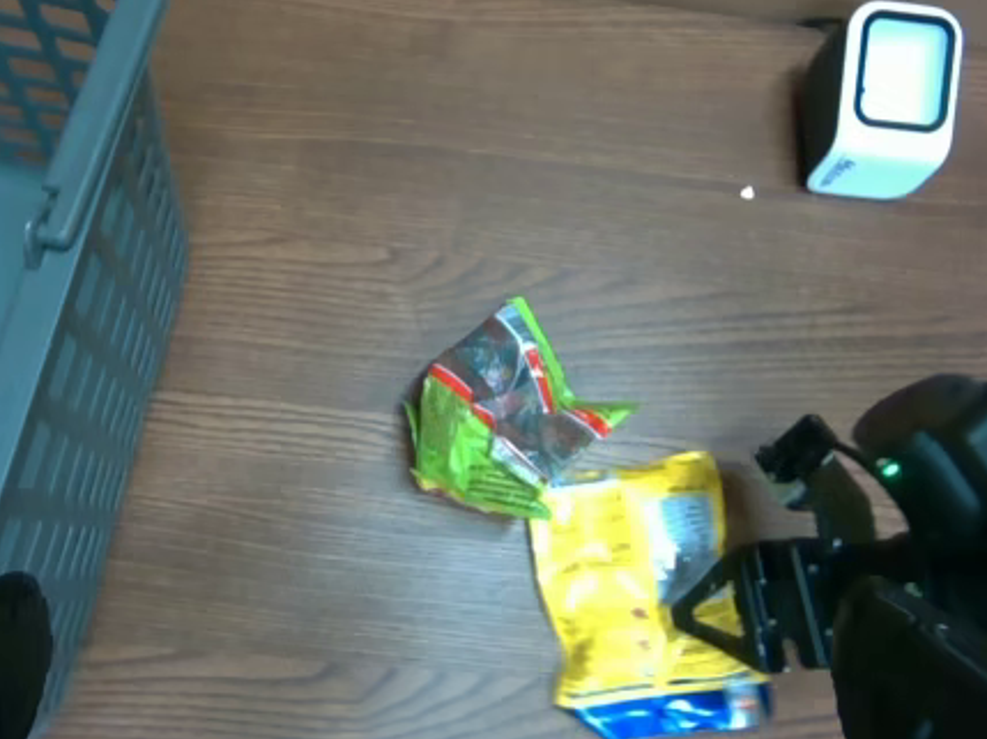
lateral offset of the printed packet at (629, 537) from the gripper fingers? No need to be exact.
13 centimeters right
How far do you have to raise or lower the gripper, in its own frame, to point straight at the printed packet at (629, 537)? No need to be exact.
25 centimeters down
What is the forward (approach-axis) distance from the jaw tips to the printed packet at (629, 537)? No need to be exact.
32 centimeters
